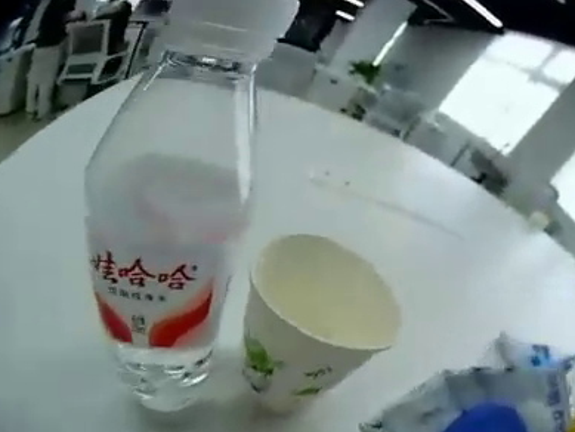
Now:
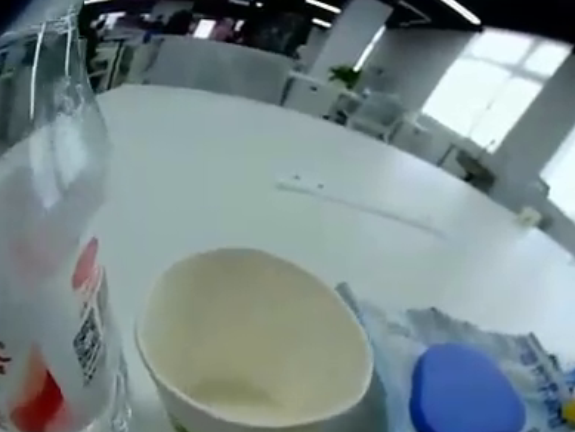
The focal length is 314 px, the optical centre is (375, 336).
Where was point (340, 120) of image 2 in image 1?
[358, 114]
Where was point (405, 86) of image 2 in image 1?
[424, 84]
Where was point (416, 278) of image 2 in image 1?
[430, 272]
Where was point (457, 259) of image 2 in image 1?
[467, 257]
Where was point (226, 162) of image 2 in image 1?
[265, 155]
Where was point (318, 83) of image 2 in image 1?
[338, 76]
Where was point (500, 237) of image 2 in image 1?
[509, 240]
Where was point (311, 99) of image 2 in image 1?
[330, 92]
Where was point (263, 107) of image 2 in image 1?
[291, 101]
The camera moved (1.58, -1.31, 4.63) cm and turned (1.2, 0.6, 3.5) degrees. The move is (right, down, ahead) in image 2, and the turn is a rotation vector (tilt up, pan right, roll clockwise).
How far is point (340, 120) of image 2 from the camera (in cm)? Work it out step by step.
Same point in image 1: (358, 114)
Lens distortion: too large to triangulate
Estimated depth ~ 249.1 cm
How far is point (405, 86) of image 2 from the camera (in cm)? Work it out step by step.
Same point in image 1: (424, 84)
Lens distortion: too large to triangulate
Estimated depth ~ 328.5 cm
